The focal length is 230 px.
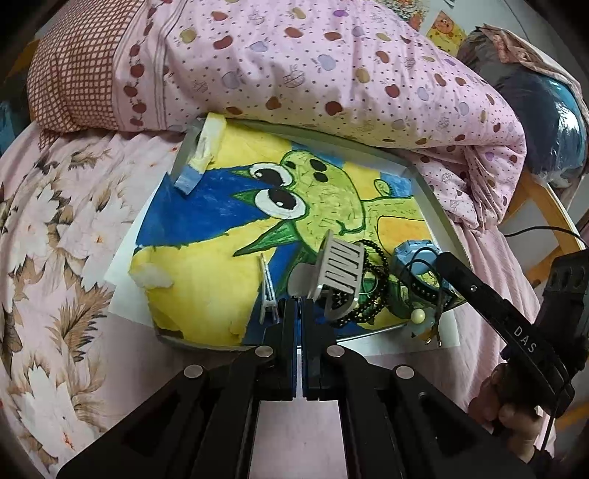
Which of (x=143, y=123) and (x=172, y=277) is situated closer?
(x=172, y=277)

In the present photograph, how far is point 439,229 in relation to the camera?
29.5 centimetres

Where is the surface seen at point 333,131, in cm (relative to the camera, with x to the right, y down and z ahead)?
(4.8, -14.8, 25.7)

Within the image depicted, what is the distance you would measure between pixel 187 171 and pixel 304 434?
0.246m

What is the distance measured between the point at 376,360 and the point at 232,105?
0.288 m

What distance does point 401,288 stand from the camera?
20.1 cm

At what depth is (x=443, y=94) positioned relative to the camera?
18.5cm

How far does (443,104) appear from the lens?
19.2 cm

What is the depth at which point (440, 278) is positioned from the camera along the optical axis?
0.500 feet

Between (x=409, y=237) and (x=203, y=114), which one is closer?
(x=203, y=114)

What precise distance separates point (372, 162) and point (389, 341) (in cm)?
26.6

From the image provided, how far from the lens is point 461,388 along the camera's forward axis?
6.62 inches

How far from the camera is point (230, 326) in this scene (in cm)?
15.0

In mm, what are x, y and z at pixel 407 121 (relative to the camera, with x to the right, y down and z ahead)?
(132, -151, 213)

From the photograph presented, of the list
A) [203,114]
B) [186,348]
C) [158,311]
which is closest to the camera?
[158,311]

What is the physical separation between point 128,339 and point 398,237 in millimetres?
299

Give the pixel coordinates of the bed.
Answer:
(55, 240)

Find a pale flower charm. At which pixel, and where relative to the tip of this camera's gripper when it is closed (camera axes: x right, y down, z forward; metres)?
(418,317), offset (0.094, 0.018, 0.019)

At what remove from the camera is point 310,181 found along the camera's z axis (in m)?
0.267
